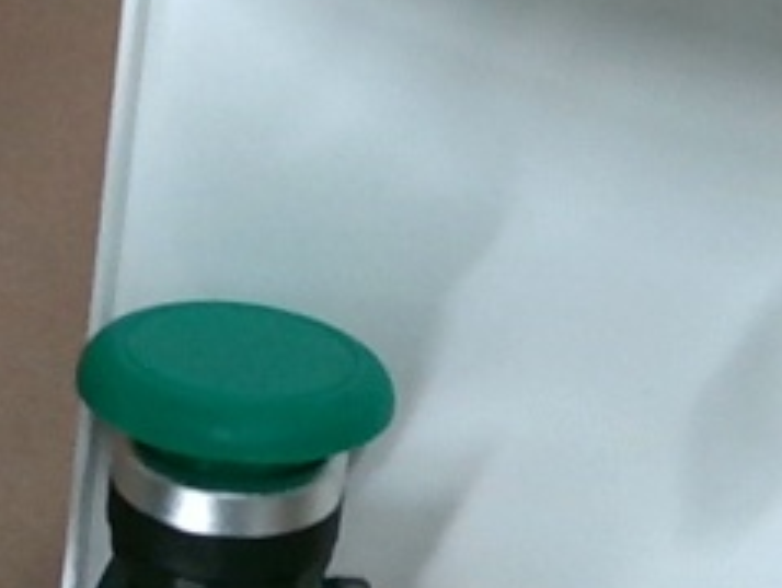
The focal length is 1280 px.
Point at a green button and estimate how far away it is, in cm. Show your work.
Position in the image: (257, 389)
Edges: (83, 395), (392, 395)
Span in pixels = 392 − 83 = 309 px
True span ≈ 3.6 cm
Distance = focal length × true span ÷ span in pixels = 1280 × 3.6 ÷ 309 = 14.9 cm
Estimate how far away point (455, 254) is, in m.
0.170
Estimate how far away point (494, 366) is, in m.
0.173
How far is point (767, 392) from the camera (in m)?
0.172
